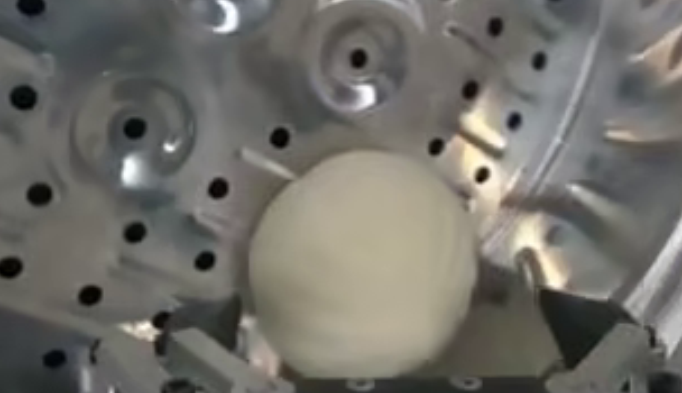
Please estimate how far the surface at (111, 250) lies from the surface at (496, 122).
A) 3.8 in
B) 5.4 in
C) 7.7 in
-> B)
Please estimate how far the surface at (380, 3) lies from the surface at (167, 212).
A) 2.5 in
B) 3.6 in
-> B)
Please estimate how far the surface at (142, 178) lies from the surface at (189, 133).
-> 0.7 in
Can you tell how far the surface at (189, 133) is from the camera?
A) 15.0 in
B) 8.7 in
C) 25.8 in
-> B)
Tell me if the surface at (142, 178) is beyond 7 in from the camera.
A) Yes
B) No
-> A)
